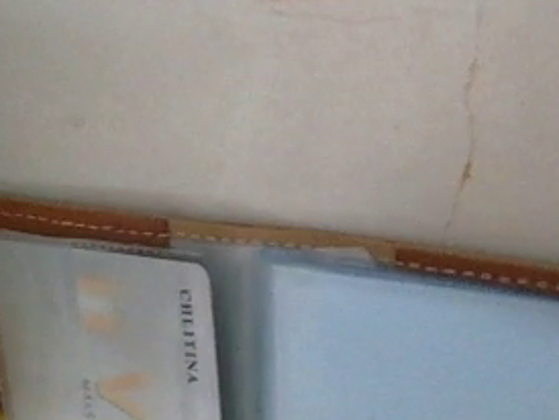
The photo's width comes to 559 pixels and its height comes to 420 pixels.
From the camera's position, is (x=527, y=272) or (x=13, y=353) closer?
(x=527, y=272)

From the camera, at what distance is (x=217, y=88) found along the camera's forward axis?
0.477 ft

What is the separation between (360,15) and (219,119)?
3.2 cm

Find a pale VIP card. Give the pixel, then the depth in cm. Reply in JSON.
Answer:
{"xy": [109, 398], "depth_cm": 15.9}

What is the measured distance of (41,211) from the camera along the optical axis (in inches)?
6.44

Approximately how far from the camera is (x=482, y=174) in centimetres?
13.1

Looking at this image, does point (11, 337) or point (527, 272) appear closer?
point (527, 272)

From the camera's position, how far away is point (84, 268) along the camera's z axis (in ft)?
0.505

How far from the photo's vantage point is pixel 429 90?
13.2cm

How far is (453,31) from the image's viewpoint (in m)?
0.128

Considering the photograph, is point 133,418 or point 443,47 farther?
point 133,418

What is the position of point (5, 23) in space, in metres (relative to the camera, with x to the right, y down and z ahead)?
(-0.053, -0.036, 0.159)

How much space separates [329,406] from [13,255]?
0.070 meters

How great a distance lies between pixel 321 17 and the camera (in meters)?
0.136

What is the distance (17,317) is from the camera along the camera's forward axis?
165 millimetres

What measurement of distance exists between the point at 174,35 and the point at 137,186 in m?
0.030

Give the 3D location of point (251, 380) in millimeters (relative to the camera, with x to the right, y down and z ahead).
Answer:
(-5, 32, 149)
